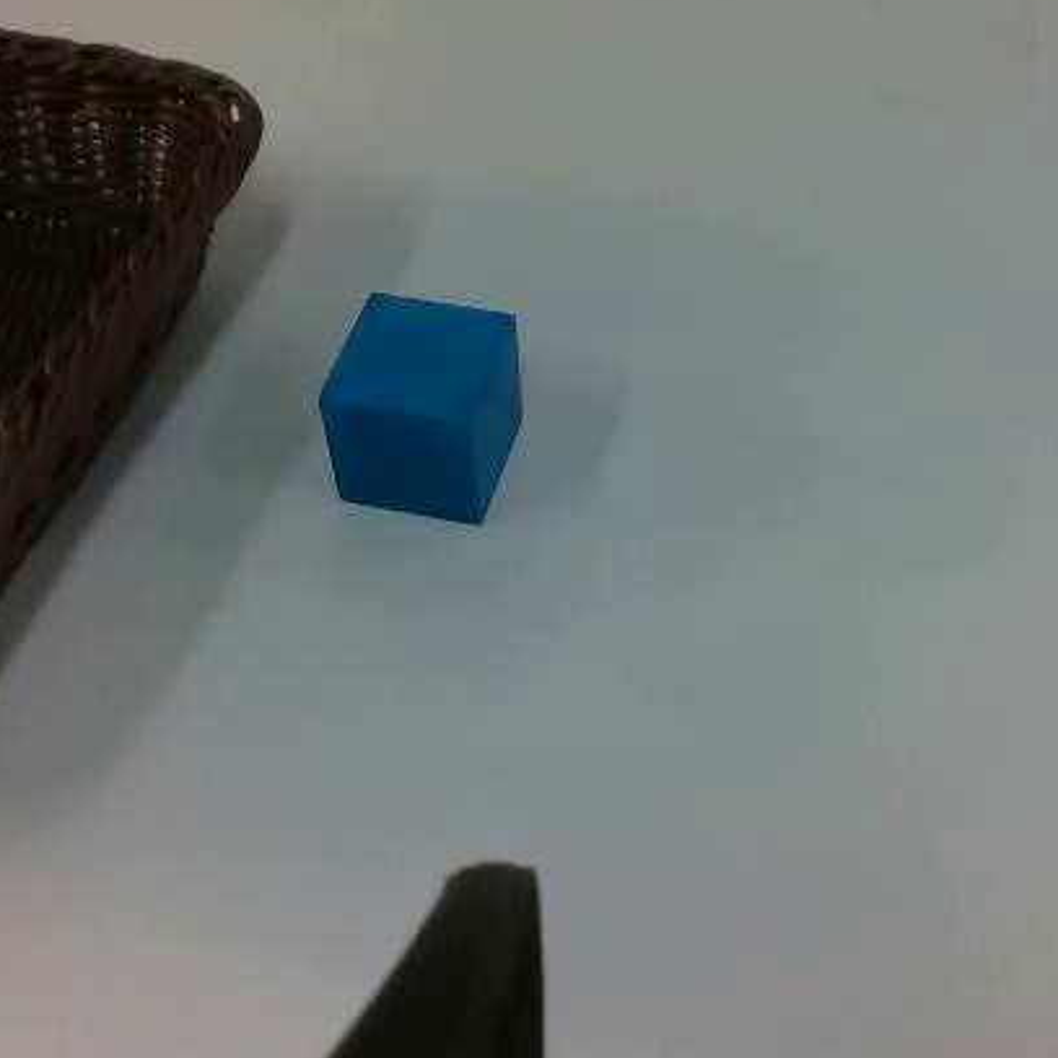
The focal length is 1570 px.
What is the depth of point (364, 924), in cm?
41.8
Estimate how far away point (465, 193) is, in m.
0.621
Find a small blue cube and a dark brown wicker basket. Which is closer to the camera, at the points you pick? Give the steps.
Small blue cube: at (418, 405), depth ≈ 47.7 cm
Dark brown wicker basket: at (3, 198), depth ≈ 59.6 cm
Compare the depths: 47.7 < 59.6
Closer to the camera: small blue cube
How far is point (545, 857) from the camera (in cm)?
43.0
